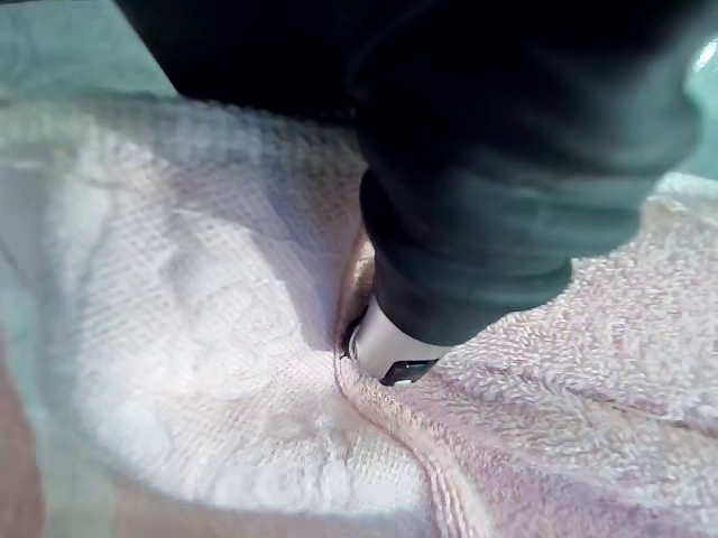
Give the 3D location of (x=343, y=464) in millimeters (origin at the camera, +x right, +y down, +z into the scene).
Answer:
(-8, 57, 107)

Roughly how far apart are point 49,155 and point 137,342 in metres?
0.061

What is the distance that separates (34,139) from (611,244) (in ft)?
0.499

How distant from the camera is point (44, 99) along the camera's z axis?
98mm

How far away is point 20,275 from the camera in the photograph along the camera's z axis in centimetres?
9.8

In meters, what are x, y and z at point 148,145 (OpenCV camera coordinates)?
(-0.065, -0.041, 0.101)

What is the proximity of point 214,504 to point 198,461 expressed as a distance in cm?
1.4

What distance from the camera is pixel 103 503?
0.320 feet

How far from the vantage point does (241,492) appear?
102 millimetres

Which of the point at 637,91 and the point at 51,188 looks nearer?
the point at 637,91

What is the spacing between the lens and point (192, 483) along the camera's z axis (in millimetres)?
103

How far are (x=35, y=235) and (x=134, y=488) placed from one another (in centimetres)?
8.1

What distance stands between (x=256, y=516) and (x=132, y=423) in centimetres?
4.8

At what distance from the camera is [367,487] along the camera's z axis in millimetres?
104

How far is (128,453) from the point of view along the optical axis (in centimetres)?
10.4

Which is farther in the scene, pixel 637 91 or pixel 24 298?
pixel 24 298

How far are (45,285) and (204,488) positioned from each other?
76 mm

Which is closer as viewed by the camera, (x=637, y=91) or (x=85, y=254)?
(x=637, y=91)

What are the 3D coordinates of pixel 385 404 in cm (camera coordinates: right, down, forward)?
(0.6, 4.1, 11.4)

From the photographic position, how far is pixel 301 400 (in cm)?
11.0

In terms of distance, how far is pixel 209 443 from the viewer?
0.348 feet
